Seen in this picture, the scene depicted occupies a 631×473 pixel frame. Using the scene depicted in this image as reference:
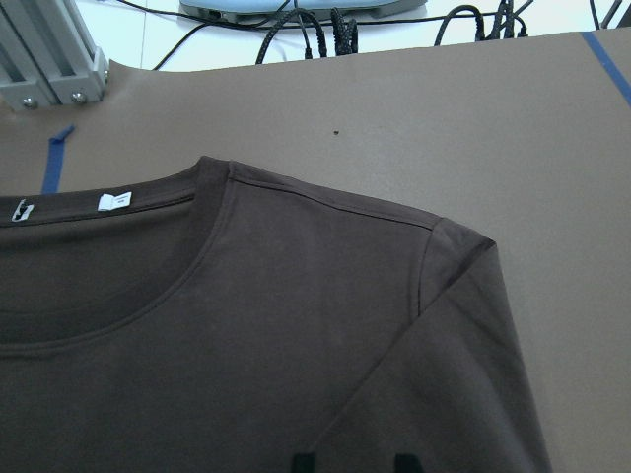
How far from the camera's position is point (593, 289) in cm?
25.2

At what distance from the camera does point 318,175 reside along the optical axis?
0.294 metres

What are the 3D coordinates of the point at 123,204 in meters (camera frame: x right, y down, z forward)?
(-0.118, -0.019, 0.279)

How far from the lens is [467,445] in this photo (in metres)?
0.211

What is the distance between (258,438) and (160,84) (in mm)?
257

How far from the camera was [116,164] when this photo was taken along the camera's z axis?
29.9cm

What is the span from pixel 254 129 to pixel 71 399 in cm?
19.5

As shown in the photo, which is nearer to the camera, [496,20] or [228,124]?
[228,124]

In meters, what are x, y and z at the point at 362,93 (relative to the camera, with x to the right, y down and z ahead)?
(0.033, -0.104, 0.334)

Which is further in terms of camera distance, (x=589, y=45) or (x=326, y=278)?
(x=589, y=45)

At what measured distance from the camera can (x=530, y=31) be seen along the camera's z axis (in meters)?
0.538

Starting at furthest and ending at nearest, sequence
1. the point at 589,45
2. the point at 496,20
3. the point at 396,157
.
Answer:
1. the point at 496,20
2. the point at 589,45
3. the point at 396,157

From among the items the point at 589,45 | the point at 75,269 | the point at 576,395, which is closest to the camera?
the point at 576,395

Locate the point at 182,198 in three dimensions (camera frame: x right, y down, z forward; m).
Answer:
(-0.083, -0.023, 0.284)

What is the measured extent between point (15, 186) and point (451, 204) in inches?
10.84

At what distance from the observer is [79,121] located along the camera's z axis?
1.039 ft

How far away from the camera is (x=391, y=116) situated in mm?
321

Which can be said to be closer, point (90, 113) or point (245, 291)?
point (245, 291)

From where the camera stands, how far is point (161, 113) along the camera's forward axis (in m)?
0.323

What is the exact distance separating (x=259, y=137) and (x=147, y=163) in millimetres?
76

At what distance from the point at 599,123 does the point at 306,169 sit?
0.208 m

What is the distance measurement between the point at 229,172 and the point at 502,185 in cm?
17.4

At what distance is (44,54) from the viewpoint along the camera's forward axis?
0.290 metres
